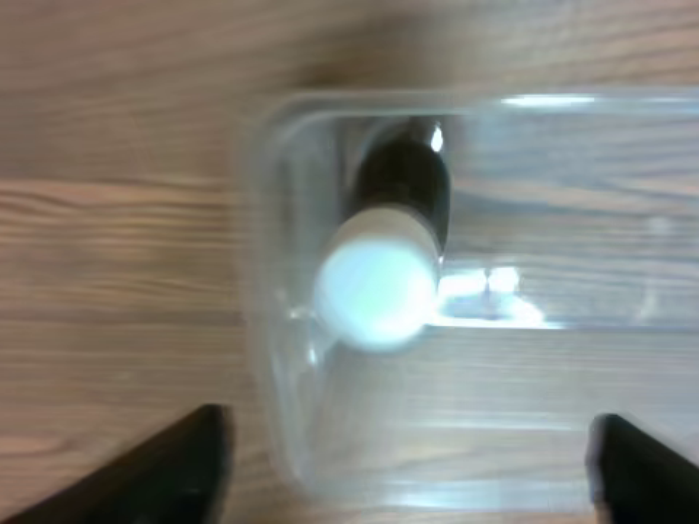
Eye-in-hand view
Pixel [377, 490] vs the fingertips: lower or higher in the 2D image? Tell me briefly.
In the 2D image, pixel [377, 490] appears lower than the fingertips.
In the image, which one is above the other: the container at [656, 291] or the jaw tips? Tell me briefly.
The container at [656, 291] appears above the jaw tips in the image.
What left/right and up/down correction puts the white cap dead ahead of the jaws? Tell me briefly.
8 mm left and 9 mm up should do it.
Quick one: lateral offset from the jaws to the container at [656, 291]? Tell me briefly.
125 mm right, roughly.
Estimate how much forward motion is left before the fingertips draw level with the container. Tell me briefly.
137 mm or so.
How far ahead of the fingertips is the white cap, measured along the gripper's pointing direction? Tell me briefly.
Still 55 mm.
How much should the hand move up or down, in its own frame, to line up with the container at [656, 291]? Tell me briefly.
Move the gripper 45 mm down.
